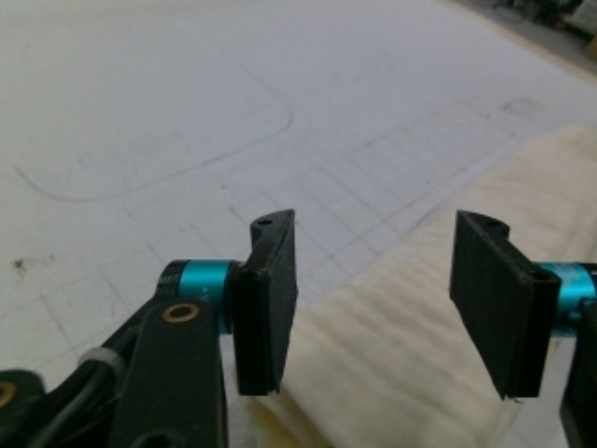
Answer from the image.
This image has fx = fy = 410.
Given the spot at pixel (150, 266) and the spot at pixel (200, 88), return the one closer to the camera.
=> spot at pixel (150, 266)
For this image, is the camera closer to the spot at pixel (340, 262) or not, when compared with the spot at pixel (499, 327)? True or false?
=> False
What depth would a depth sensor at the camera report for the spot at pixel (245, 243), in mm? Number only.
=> 177
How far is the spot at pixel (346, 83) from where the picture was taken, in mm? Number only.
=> 290
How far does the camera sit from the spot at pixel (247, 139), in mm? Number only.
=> 226
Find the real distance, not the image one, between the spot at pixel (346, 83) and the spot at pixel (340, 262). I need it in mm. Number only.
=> 164
